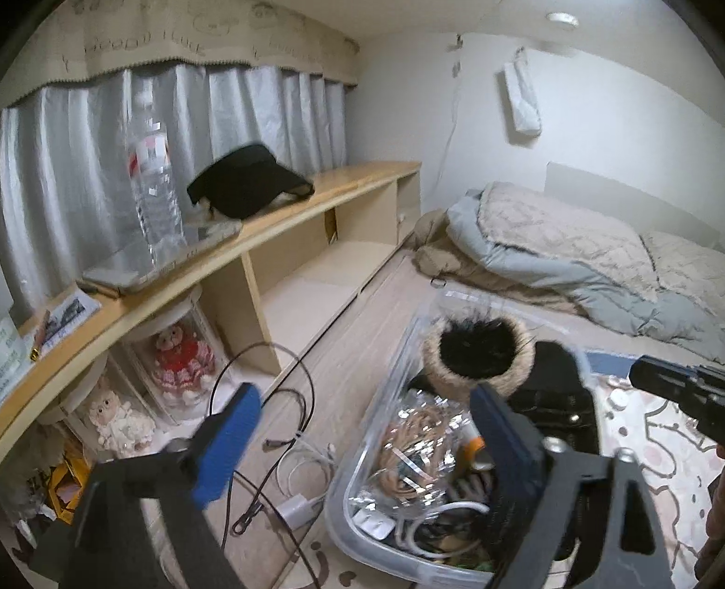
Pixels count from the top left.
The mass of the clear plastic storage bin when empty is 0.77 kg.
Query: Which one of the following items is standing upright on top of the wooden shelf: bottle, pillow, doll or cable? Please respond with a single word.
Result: Bottle
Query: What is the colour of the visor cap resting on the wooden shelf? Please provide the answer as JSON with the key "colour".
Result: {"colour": "black"}
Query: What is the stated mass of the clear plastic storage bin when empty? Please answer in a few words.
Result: 0.77 kg
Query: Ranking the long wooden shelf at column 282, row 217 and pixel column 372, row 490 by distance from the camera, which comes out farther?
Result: long wooden shelf at column 282, row 217
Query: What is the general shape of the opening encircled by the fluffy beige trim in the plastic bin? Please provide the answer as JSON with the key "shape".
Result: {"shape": "round"}
